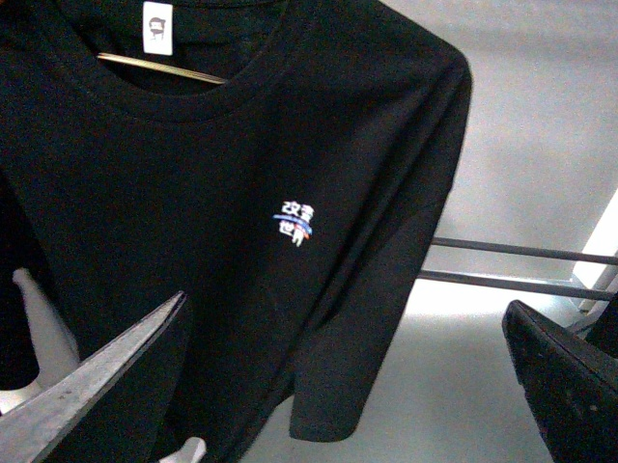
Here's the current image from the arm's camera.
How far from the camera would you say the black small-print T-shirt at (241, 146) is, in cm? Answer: 26.2 centimeters.
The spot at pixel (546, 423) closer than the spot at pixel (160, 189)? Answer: Yes.
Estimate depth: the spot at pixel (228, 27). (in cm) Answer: 25.0 centimeters.
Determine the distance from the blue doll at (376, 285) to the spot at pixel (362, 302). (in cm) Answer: Blue doll not found.
